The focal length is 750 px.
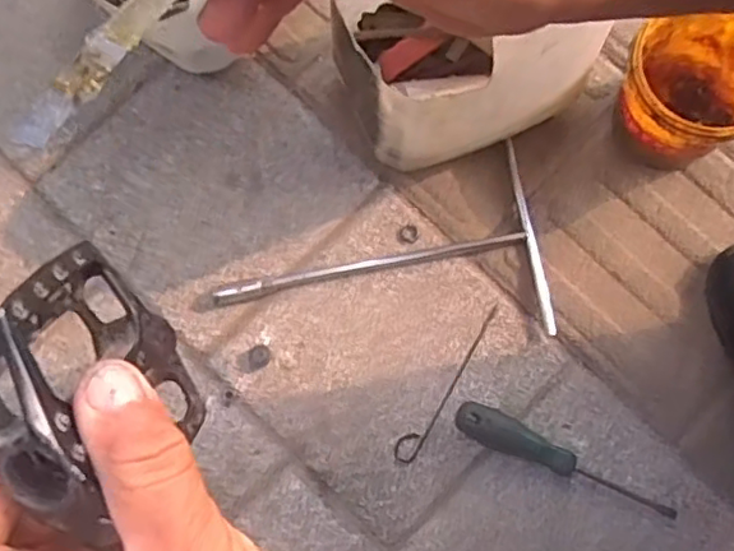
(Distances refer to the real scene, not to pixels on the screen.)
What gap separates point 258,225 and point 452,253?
0.623ft

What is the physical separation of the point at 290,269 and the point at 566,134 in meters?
0.298

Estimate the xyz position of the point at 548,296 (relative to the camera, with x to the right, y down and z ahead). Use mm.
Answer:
(170, 20, 703)

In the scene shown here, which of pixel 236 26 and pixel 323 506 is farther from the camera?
pixel 323 506

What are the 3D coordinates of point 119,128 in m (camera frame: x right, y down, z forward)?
(-0.249, -0.148, 0.756)

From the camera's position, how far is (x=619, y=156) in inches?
28.75

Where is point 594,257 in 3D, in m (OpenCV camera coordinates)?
(0.216, -0.018, 0.710)

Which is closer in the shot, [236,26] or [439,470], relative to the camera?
[236,26]

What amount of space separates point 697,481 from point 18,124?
0.732 metres

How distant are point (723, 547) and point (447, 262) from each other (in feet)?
1.150

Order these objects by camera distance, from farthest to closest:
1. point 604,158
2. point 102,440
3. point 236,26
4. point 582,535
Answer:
1. point 604,158
2. point 582,535
3. point 236,26
4. point 102,440

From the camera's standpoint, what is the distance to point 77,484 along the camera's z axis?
22.5cm

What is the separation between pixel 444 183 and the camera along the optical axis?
0.727 m

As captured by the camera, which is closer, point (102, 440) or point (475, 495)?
point (102, 440)

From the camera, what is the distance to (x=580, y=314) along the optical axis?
0.701m

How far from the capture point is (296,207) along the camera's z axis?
0.727m

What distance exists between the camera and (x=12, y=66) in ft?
2.519

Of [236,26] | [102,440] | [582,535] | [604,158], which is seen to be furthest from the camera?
[604,158]

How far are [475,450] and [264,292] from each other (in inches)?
9.66

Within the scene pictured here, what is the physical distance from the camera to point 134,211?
0.741 m

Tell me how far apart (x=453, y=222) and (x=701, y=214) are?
23.7 centimetres

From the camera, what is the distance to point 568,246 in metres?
0.713

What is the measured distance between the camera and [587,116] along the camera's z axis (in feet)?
2.419
